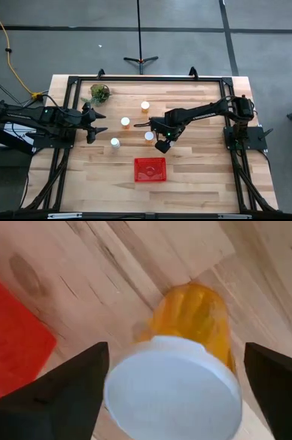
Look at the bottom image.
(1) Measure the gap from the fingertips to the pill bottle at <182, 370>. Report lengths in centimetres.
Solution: about 3.9 cm
